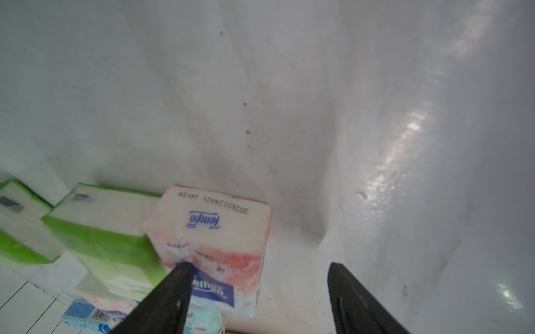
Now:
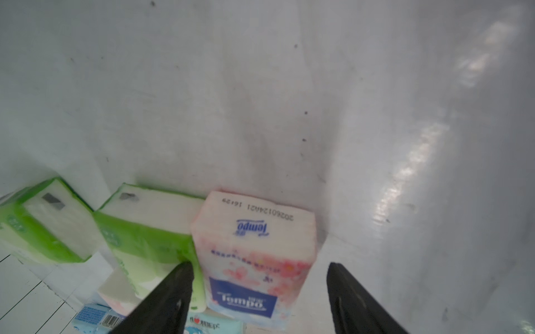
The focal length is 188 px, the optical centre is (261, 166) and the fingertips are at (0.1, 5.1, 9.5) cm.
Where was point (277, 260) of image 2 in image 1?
[225, 252]
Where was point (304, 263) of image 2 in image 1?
[250, 256]
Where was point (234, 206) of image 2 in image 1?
[190, 198]
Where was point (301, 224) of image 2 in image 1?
[254, 217]
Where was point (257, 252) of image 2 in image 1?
[206, 245]
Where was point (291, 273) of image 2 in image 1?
[238, 265]
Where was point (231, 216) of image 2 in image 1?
[185, 208]
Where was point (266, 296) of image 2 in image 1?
[224, 284]
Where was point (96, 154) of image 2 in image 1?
[46, 154]
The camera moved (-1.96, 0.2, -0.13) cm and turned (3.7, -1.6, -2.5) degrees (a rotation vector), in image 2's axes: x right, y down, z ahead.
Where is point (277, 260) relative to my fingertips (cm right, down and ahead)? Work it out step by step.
Match in image 1: (225, 252)
Lens distortion: small
With the camera's turn undone = (225, 252) rotated by (-3.7, 1.6, 2.5) degrees = (225, 265)
Parallax in x = 225 − 277 = -52 px
Pixels from centre = 225 − 261 = -36 px
Depth = (focal length × move right − pixels from centre × move ahead) / parallax = (188 × (-1.96) − (-36) × (-0.13)) / (-52) = (-368.48 − 4.68) / (-52) = -373.16 / (-52) = 7.2 cm
Right of the camera ≈ 0.6 cm
Down from the camera ≈ 3.3 cm
Offset = (right, down, depth) − fingertips = (0.6, 3.3, 7.2) − (0.1, 5.1, 9.5) = (0.5, -1.8, -2.3) cm
If I closed now, would that point be between the fingertips? no
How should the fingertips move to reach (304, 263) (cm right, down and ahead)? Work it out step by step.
Match in image 1: (250, 256)
Lens distortion: small
With the camera's turn undone = (250, 256) rotated by (-3.7, 1.6, 2.5) degrees = (251, 271)
Parallax in x = 251 − 304 = -53 px
Pixels from centre = 251 − 261 = -10 px
Depth = (focal length × move right − pixels from centre × move ahead) / parallax = (188 × (-1.96) − (-10) × (-0.13)) / (-53) = (-368.48 − 1.3) / (-53) = -369.78 / (-53) = 7.0 cm
Right of the camera ≈ 1.6 cm
Down from the camera ≈ 3.4 cm
Offset = (right, down, depth) − fingertips = (1.6, 3.4, 7.0) − (0.1, 5.1, 9.5) = (1.5, -1.7, -2.5) cm
If I closed now, would that point be between the fingertips? no
